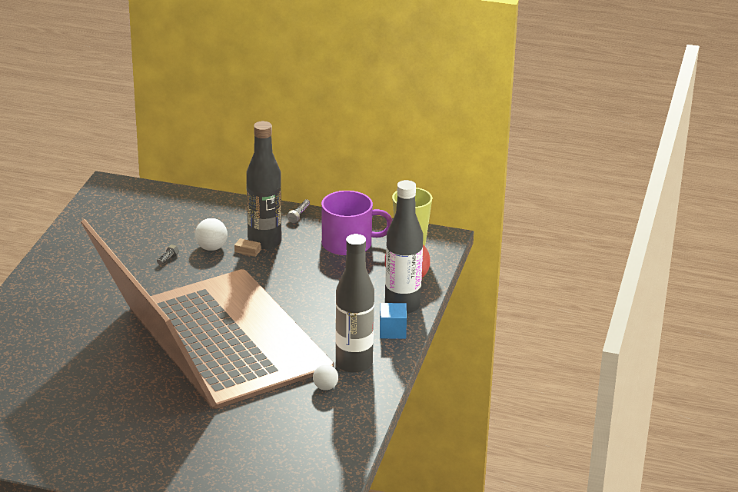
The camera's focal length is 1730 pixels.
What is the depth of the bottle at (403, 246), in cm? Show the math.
True size ≈ 5.8 cm
Edge pixels: (387, 246), (422, 247)
Size in the image = √((422 − 387)² + (247 − 246)²) = 35 px
Distance from the camera = focal length × true size / size in the image = 1730 × 5.8 / 35 = 286.7 cm
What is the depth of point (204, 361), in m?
2.75
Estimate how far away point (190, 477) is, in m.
2.53
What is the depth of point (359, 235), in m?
2.66
